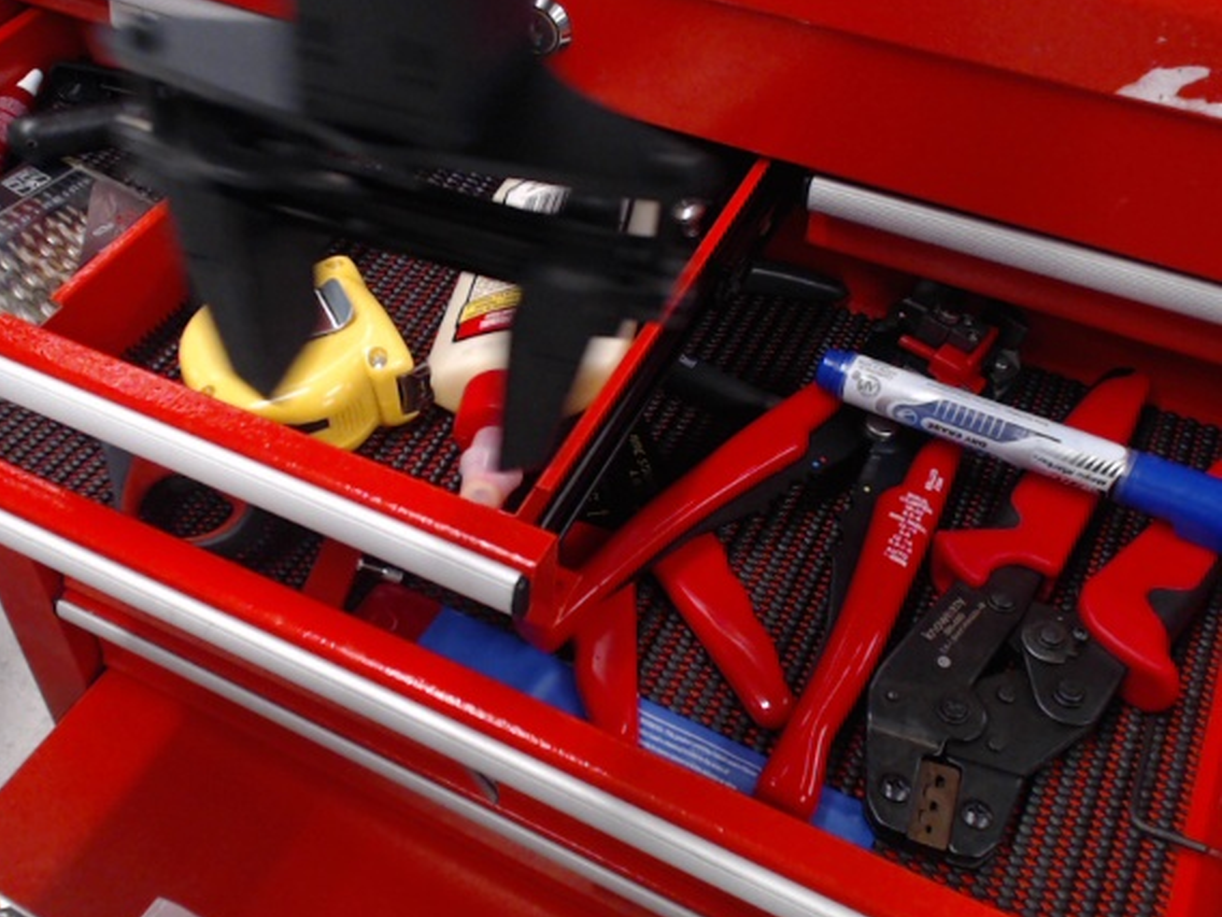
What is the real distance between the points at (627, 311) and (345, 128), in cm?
5.4
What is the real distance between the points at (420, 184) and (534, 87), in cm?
2.6
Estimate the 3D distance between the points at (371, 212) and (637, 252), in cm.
4.6
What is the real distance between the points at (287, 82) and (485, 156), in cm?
3.2
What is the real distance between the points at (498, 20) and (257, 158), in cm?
4.8
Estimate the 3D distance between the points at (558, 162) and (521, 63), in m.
0.028
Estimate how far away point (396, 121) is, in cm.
19.6
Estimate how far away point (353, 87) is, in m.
0.194
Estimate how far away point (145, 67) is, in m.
0.210
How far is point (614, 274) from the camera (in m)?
0.210
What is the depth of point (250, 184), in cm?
22.3
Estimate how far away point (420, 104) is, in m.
0.192
